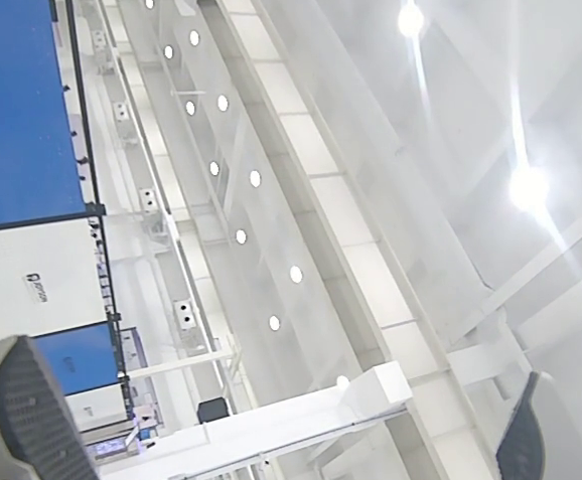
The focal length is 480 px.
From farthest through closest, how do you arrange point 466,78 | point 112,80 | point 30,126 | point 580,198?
point 112,80 > point 466,78 > point 580,198 > point 30,126

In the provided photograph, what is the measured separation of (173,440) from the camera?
5.74 meters

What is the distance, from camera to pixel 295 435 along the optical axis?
5.56m

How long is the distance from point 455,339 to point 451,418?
0.87 m

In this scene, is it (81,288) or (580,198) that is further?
(580,198)

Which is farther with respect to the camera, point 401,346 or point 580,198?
point 401,346

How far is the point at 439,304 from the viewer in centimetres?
541.5

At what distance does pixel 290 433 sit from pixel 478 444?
2.16m

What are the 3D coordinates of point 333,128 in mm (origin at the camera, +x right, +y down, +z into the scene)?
(551, -1402, 6653)

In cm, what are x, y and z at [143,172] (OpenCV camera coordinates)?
(-243.3, -110.0, 831.8)

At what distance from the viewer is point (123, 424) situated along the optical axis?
212.89 inches

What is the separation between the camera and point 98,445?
18.134 ft

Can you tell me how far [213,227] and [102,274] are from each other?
5.22 m

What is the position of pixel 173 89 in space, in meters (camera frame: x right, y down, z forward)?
(-2.100, -2.656, 9.293)

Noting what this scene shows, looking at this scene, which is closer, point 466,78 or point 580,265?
point 580,265

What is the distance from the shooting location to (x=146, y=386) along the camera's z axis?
6658mm

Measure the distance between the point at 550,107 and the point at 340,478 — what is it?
5114 millimetres

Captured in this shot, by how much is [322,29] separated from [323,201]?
217.0 centimetres

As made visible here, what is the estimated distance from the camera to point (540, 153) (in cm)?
452.3

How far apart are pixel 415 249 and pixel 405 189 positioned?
0.67 metres

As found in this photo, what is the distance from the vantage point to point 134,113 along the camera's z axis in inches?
339.77

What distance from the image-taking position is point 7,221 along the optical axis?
2.77 meters

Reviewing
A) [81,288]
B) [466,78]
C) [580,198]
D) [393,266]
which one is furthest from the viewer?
[393,266]
